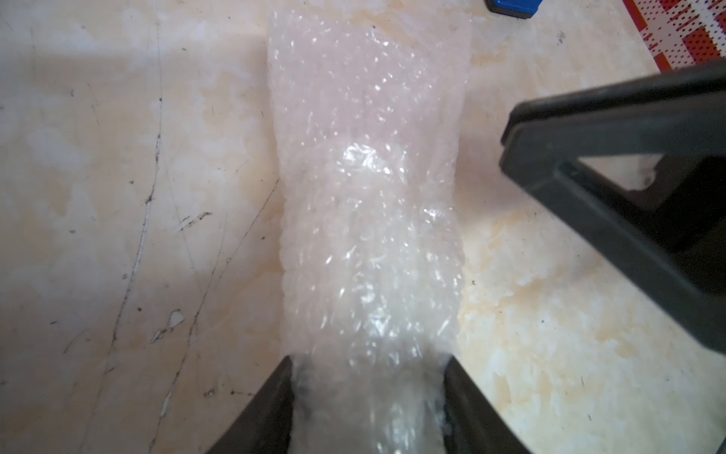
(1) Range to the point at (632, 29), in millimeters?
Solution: 376 millimeters.
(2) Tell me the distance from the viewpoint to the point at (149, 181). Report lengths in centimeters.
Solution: 12.7 centimeters.
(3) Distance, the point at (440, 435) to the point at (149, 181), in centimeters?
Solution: 16.1 centimeters.
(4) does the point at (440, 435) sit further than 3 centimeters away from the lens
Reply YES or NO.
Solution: YES.
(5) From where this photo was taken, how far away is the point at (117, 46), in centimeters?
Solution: 13.6 centimeters.
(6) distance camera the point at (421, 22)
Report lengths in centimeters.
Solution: 22.1 centimeters.
